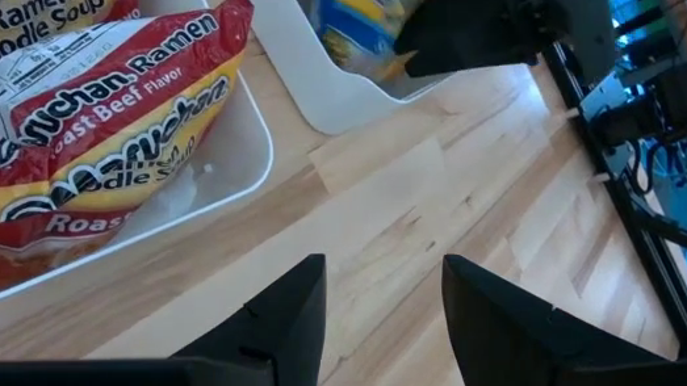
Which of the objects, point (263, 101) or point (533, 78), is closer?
point (263, 101)

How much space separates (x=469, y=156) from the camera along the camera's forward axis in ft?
1.475

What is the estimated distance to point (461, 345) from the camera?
9.1cm

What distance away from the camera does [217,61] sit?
0.170m

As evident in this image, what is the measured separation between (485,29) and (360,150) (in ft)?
0.445

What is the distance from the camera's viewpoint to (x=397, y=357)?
31.9 centimetres

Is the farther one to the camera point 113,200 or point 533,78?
point 533,78

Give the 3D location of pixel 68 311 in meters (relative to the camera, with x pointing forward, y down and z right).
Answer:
(0.204, 0.058, -0.133)

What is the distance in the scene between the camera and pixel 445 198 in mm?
408

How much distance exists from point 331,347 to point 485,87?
36.7 centimetres

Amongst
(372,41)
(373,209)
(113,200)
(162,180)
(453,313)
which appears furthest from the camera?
(373,209)

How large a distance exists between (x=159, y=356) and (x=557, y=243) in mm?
466

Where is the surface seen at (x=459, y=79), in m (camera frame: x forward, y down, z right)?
(0.479, -0.127, 0.130)

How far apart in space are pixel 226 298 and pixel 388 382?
0.139m

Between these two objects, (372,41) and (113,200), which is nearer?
(113,200)

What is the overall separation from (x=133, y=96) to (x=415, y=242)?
0.875ft

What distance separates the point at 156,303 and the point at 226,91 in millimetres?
124

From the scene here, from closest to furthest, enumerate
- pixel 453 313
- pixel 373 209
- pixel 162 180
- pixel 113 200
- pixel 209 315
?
pixel 453 313, pixel 113 200, pixel 162 180, pixel 209 315, pixel 373 209

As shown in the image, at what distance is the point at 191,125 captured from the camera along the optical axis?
6.70 inches

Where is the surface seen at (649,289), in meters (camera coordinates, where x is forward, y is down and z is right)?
(0.657, 0.152, 0.481)

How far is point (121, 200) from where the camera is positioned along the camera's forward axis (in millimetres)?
154

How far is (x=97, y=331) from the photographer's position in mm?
209

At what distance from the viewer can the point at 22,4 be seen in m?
0.154
